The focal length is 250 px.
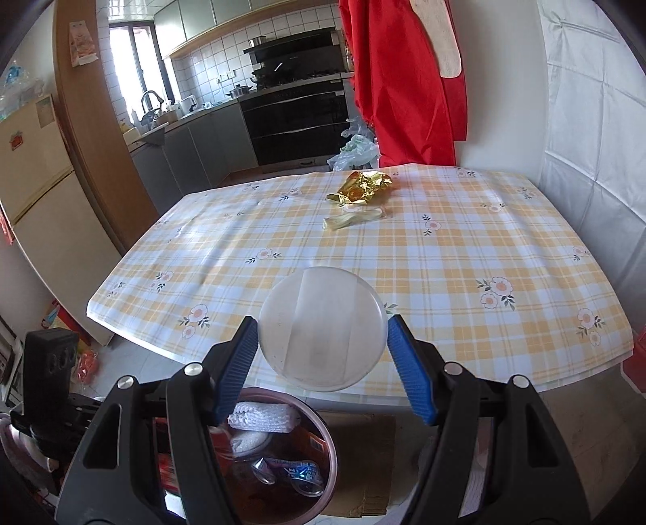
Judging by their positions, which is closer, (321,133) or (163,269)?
(163,269)

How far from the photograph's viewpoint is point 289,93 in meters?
1.675

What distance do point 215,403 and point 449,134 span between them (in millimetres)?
676

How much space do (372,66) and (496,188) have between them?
42.7 cm

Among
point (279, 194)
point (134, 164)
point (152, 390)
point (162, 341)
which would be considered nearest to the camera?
point (152, 390)

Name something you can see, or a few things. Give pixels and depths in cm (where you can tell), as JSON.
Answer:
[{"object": "clear plastic disc", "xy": [323, 331]}, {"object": "crumpled gold foil wrapper", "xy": [363, 186], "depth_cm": 55.4}, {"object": "checked floral tablecloth", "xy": [444, 263], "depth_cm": 35.4}, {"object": "pale clear wrapper", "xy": [353, 220]}, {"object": "red cloth", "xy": [400, 81], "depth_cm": 46.7}]

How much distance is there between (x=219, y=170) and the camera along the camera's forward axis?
6.734 feet

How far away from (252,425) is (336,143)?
80.88 inches

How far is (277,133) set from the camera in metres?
1.945

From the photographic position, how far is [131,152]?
1075 mm

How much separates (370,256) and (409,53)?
0.493m

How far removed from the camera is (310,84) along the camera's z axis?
1.607 m

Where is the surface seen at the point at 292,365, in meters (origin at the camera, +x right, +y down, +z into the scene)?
(-0.015, 0.051, 0.111)

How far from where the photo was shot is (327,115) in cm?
177.6

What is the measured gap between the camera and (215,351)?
85 millimetres

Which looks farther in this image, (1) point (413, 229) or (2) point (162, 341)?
(1) point (413, 229)

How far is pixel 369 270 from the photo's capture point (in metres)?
0.374

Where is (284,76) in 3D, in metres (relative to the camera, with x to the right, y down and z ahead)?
(-0.360, -1.652, 1.796)
